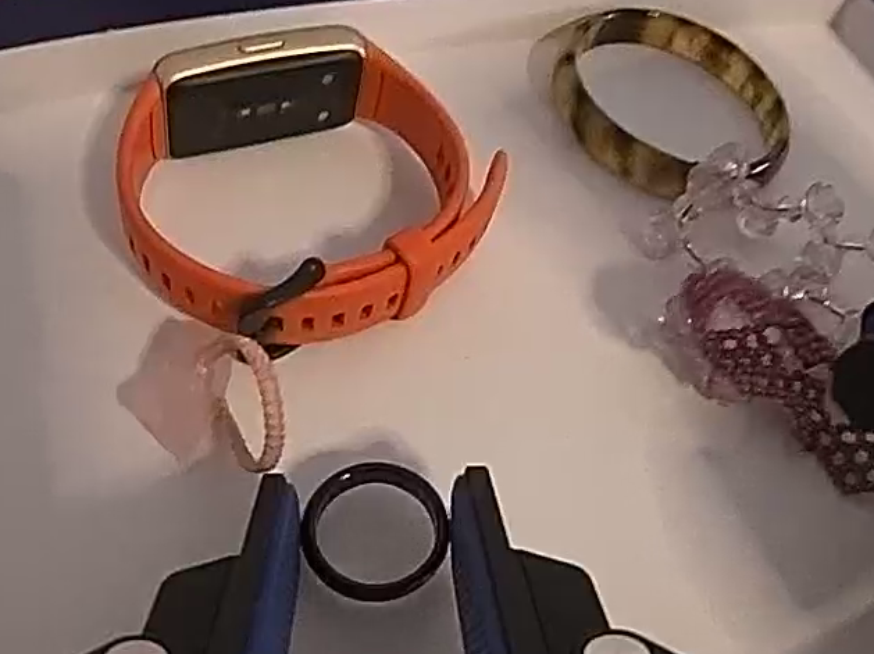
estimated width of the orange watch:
67 mm.
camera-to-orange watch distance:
165 mm.
